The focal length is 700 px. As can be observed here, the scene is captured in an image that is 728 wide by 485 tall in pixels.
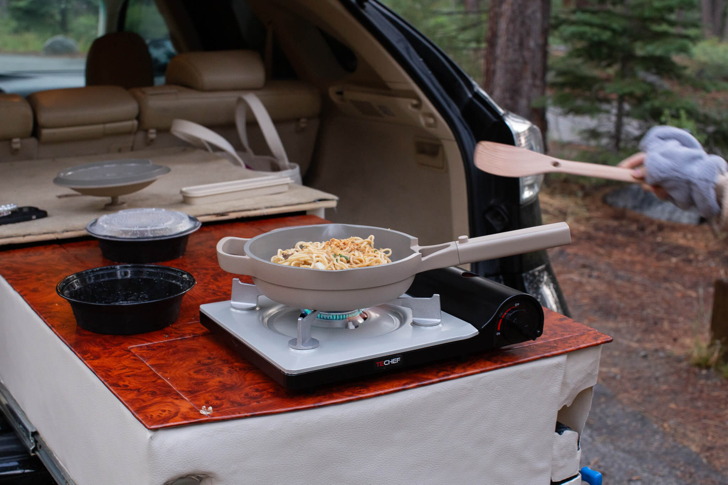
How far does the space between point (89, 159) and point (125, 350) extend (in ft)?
5.30

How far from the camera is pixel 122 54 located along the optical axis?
10.7 feet

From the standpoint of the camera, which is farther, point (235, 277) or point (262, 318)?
point (235, 277)

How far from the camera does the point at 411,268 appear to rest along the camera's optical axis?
1.17m

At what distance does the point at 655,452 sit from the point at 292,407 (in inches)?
82.3

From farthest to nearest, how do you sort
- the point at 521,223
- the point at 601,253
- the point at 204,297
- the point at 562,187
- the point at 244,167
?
1. the point at 562,187
2. the point at 601,253
3. the point at 244,167
4. the point at 521,223
5. the point at 204,297

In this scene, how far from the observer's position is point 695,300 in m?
4.29

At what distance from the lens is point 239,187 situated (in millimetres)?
2209

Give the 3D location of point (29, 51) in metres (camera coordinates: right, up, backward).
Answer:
(-1.46, 0.84, -3.06)

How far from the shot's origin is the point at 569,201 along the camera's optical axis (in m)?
6.21

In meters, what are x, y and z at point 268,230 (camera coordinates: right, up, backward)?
(-0.28, 0.03, -2.02)

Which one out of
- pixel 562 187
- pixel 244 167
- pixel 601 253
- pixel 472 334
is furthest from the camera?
pixel 562 187

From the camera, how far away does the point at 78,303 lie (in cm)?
127

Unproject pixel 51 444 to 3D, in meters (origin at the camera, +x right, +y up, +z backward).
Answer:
(-0.60, -0.39, -1.35)

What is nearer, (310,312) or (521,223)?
(310,312)

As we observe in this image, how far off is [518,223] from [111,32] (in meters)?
2.20

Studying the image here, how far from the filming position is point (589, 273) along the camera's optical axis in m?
4.79

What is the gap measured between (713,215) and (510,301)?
451 mm

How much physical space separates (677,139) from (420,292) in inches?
23.5

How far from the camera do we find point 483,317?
4.03 feet

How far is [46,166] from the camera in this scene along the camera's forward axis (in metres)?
2.58

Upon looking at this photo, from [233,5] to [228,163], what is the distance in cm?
116

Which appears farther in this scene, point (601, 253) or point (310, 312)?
point (601, 253)
